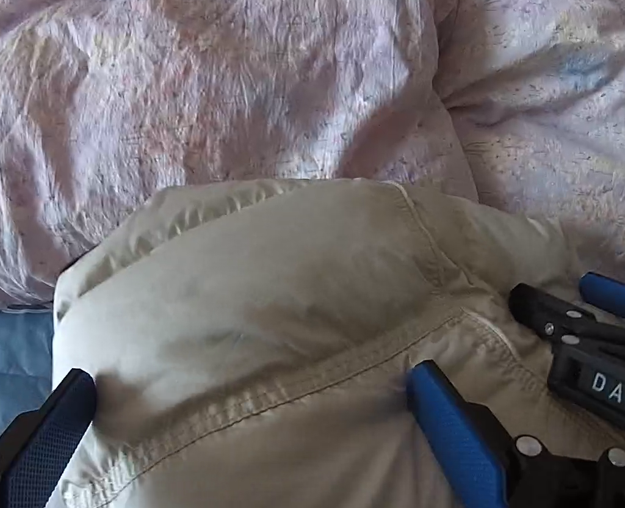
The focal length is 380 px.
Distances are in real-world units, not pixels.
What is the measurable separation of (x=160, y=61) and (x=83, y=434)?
0.660 feet

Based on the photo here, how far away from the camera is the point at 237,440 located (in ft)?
0.299

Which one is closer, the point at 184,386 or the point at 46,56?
the point at 184,386

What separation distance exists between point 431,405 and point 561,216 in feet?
0.782

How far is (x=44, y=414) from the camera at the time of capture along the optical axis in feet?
0.230

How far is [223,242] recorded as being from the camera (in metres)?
0.129

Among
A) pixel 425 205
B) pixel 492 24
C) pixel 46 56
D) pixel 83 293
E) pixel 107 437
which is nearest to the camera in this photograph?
pixel 107 437

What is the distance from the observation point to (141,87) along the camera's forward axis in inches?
7.57

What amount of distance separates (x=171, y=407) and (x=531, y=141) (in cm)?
30.1

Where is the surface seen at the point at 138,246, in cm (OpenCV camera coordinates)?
(-6.8, -0.3, 13.6)

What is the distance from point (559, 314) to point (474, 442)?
9.3 centimetres

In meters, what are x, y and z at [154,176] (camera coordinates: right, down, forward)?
(-0.090, -0.046, 0.200)

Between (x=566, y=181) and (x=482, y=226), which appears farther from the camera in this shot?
(x=566, y=181)

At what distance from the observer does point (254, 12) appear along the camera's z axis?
0.202 m

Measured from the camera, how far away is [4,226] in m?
0.198

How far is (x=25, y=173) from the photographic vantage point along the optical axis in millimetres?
196

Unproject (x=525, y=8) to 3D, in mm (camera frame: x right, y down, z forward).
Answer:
(175, -187, 211)

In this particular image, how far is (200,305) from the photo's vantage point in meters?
0.111

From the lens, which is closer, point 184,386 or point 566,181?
point 184,386

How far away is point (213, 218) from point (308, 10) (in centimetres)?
15.9

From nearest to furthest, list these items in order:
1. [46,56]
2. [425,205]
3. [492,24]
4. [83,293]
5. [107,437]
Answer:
1. [107,437]
2. [83,293]
3. [425,205]
4. [46,56]
5. [492,24]

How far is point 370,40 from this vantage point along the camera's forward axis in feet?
0.680

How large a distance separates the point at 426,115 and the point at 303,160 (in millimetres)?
100
